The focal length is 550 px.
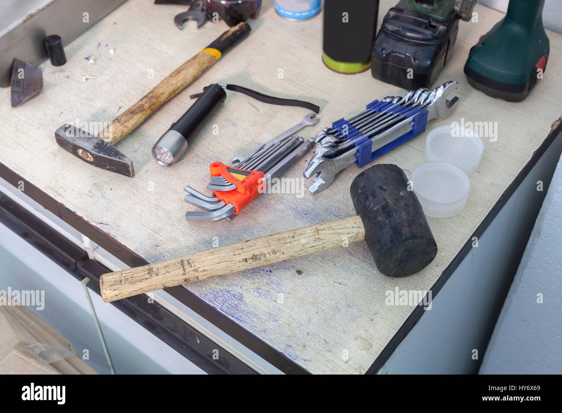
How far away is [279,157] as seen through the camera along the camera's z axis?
0.88m

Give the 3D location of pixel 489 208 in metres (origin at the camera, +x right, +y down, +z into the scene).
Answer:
(0.31, 0.00, 0.83)

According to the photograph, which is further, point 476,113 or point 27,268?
point 27,268

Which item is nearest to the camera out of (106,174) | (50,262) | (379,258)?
(379,258)

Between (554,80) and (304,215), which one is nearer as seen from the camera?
(304,215)

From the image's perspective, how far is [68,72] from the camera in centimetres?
104

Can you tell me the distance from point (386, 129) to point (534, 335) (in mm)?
560

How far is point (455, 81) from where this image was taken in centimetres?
101

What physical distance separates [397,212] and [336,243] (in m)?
0.09

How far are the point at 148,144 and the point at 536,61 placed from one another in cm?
67

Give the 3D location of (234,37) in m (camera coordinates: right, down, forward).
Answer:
(-0.09, -0.33, 1.07)

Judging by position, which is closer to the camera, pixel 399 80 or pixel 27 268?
pixel 399 80

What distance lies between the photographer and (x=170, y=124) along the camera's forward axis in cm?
96

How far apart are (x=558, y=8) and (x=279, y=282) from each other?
0.79m

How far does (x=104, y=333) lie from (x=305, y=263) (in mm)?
569

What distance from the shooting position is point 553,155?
3.34 feet

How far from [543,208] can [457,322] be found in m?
0.25

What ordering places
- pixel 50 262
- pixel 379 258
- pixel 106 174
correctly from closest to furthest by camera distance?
pixel 379 258, pixel 106 174, pixel 50 262

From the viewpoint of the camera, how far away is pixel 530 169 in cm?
90

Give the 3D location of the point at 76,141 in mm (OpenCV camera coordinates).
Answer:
(-324, -104, 877)

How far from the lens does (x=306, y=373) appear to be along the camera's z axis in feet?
2.24

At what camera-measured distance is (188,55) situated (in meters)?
1.07
